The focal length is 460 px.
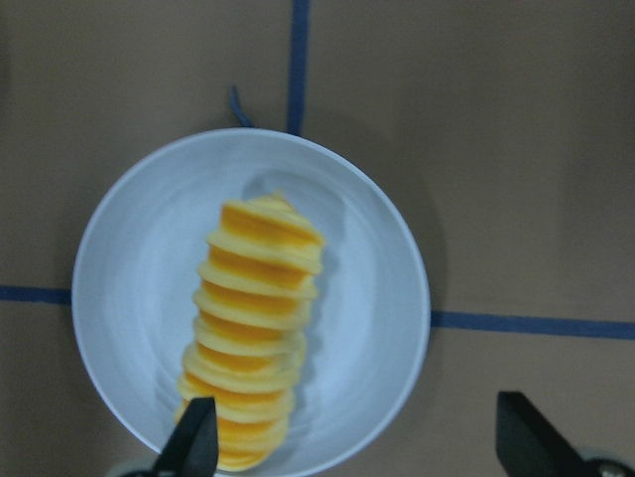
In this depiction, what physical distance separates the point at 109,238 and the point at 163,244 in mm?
29

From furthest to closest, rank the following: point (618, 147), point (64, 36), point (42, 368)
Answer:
point (42, 368), point (64, 36), point (618, 147)

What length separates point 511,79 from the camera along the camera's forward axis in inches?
9.63

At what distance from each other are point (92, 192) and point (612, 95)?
301mm

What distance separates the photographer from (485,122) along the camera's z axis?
24.9cm

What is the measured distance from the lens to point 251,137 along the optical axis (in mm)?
240

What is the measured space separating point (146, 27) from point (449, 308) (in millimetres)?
239

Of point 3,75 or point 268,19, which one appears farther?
point 3,75

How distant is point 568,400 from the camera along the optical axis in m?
0.263

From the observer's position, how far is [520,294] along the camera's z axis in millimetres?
259

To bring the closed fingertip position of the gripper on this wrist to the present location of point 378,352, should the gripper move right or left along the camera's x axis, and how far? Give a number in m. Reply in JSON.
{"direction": "right", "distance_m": 0.021}

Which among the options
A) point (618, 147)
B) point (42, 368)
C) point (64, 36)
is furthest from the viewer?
point (42, 368)

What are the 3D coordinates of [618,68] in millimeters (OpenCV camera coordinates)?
(154, -87, 238)

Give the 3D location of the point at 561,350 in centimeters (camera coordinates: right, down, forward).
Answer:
(13.5, 6.5, 26.0)

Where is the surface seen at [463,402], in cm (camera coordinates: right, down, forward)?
(8.3, 9.9, 27.1)

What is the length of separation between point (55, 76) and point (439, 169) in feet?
0.771

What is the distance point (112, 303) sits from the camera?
0.902ft

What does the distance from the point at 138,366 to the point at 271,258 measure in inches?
4.80

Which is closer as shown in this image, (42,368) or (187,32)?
(187,32)

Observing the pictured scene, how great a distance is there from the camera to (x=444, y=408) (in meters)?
0.273

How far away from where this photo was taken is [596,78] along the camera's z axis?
0.240 meters

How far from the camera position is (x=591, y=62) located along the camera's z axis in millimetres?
239

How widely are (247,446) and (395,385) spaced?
0.086m

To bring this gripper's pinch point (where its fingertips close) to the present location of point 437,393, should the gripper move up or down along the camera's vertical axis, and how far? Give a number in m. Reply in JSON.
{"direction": "down", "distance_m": 0.033}

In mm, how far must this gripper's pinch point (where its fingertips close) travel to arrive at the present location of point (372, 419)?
103

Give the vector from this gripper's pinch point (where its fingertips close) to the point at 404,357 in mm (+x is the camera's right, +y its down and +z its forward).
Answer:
(33, 6, 88)
